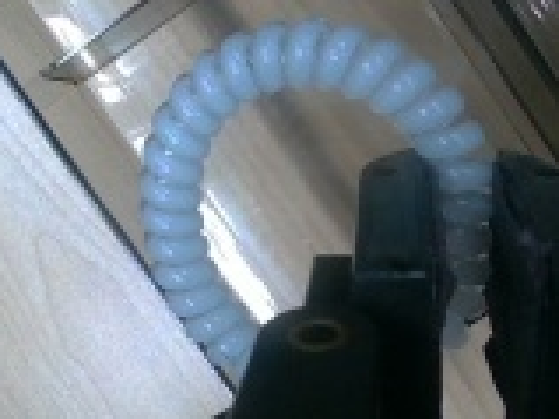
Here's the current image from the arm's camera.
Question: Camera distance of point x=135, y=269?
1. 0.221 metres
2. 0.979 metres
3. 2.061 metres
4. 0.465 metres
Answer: 1

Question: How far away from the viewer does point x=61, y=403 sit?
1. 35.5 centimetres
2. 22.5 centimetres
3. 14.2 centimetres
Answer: 2

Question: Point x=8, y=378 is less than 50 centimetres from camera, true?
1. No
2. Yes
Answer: 2

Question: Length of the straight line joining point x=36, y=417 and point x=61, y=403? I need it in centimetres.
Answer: 0.8 centimetres

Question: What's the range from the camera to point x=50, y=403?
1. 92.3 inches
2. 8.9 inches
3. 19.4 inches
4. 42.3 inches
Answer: 2

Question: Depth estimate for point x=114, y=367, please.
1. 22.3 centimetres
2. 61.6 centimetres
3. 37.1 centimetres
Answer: 1

